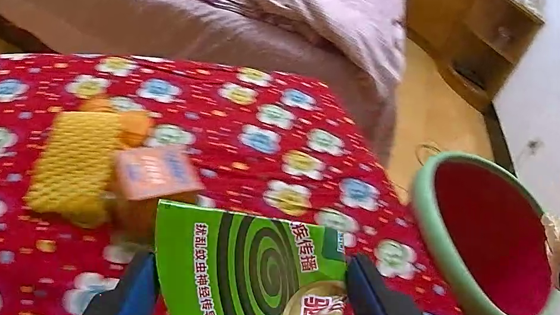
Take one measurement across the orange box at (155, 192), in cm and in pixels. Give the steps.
Physical span ≈ 5.4 cm
Opposite edges: (116, 195), (202, 189)
Apparent span = √((202 - 116)² + (195 - 189)²) = 86 px
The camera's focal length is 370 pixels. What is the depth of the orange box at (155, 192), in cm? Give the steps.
Depth = focal length · physical span / apparent span = 370 · 5.4 / 86 = 23.2 cm
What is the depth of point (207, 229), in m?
0.115
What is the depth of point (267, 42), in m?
0.825
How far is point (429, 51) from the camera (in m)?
2.667
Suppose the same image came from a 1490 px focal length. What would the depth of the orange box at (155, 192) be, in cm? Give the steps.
Depth = focal length · physical span / apparent span = 1490 · 5.4 / 86 = 93.6 cm
